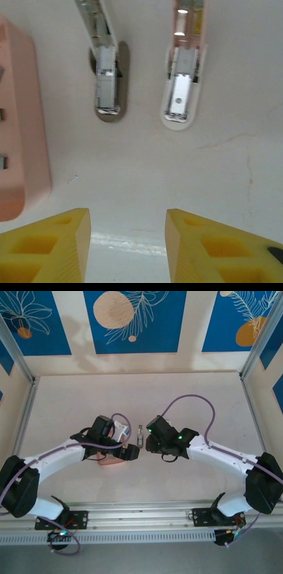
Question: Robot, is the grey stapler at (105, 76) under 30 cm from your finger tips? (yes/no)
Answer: Yes

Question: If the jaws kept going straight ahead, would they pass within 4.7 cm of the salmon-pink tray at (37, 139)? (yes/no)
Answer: No

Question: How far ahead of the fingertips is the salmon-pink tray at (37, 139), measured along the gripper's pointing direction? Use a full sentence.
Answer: Ignoring sideways offset, the salmon-pink tray at (37, 139) is ahead of the fingertips along the gripper's pointing direction by 13.2 cm.

